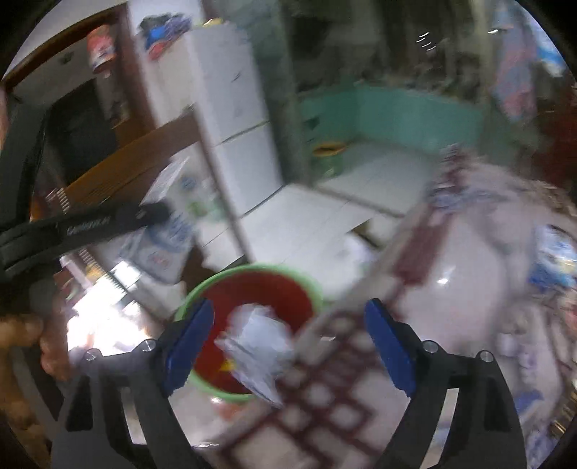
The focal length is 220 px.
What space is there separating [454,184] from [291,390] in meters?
0.467

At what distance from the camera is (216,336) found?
0.405 m

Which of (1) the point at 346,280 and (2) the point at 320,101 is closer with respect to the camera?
(1) the point at 346,280

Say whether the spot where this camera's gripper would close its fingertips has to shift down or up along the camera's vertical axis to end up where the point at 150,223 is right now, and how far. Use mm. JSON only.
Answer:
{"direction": "up", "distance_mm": 51}

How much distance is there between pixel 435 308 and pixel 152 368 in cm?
25.3

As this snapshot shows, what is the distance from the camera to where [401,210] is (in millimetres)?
1441

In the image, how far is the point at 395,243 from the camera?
0.283 m

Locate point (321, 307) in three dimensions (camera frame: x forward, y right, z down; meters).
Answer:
(0.299, 0.046, 0.090)

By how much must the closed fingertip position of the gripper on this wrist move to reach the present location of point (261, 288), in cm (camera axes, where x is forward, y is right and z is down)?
(28.7, -5.5, 5.0)

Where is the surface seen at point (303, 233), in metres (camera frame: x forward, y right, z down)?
(1.443, 0.092, -0.062)

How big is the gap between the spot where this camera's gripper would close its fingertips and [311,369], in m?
0.098

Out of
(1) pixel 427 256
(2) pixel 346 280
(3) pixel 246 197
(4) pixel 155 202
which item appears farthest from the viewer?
(3) pixel 246 197

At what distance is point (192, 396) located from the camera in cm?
62.7

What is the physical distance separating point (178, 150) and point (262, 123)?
48.10 inches

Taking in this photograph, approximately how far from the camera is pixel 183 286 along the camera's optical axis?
1.816 feet

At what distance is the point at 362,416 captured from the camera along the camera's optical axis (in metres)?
0.139

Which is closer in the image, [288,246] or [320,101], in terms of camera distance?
[288,246]

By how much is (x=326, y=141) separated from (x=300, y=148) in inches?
25.21

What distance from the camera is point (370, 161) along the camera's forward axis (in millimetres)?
2057

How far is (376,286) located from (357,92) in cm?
275.0

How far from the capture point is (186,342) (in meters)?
0.080

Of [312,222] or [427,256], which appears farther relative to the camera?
[312,222]

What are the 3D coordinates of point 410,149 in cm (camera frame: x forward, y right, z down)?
(218.1, 144.1, -112.0)

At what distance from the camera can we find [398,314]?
205 millimetres

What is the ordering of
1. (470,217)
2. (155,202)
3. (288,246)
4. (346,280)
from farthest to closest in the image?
(288,246) > (346,280) > (470,217) > (155,202)

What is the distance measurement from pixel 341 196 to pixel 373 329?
1.673 metres

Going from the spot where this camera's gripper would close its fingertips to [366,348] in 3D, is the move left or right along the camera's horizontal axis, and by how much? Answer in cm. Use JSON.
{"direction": "right", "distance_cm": 7.3}
